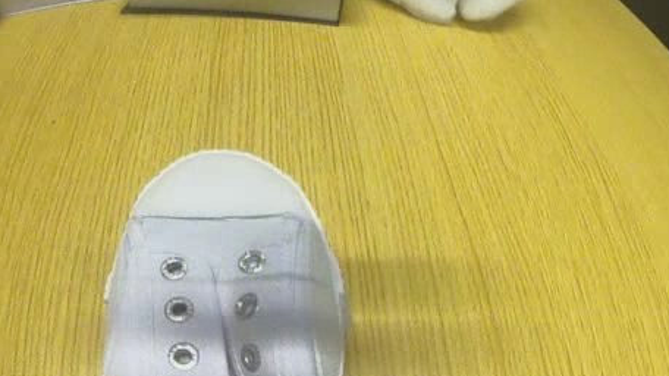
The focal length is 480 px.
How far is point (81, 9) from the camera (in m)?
0.32
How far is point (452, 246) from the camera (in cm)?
22.8
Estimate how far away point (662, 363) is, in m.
0.20
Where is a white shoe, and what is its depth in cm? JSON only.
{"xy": [219, 312], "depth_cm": 15.4}
